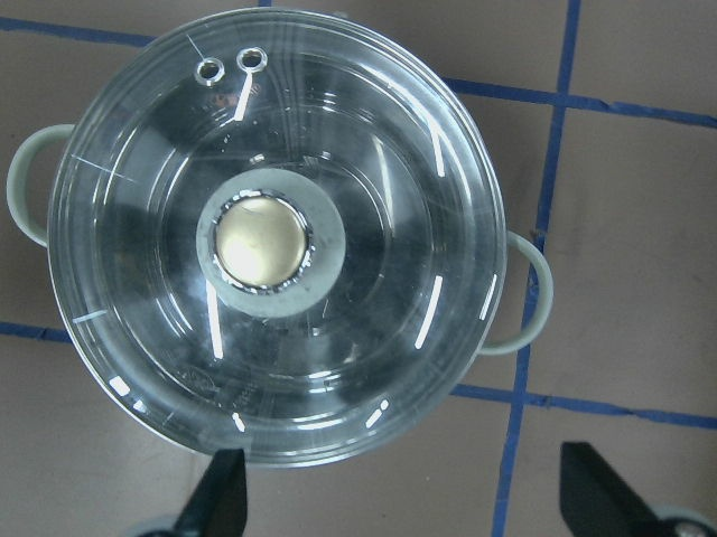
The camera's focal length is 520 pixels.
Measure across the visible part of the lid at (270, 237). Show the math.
True size ≈ 24.2 cm
Endpoints: (49, 237), (504, 237)
Size in the image = 504 − 49 = 455 px
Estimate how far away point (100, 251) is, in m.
0.29
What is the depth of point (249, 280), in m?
0.22
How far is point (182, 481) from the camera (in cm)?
41.8
